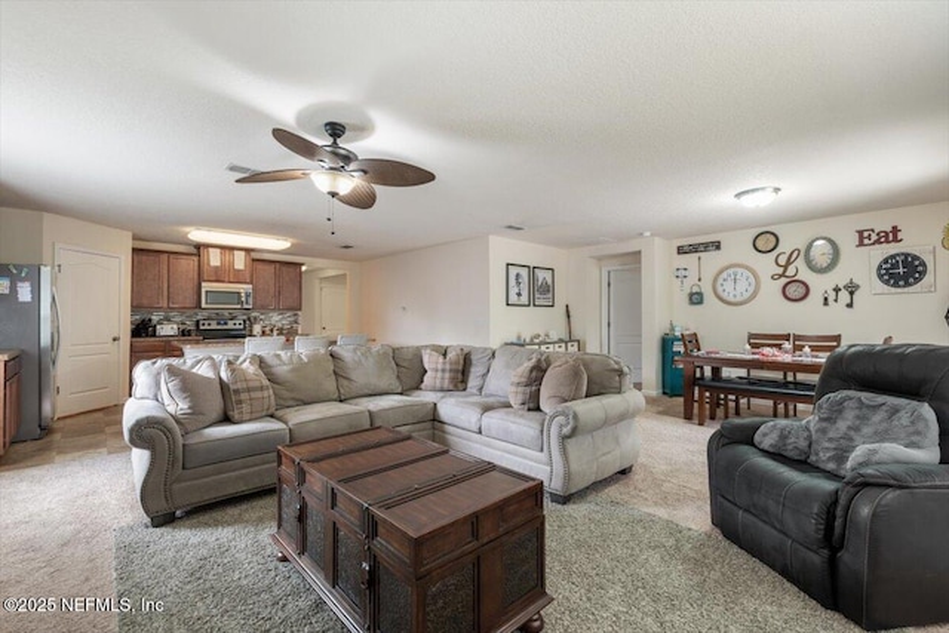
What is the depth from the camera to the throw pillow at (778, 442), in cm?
215.0
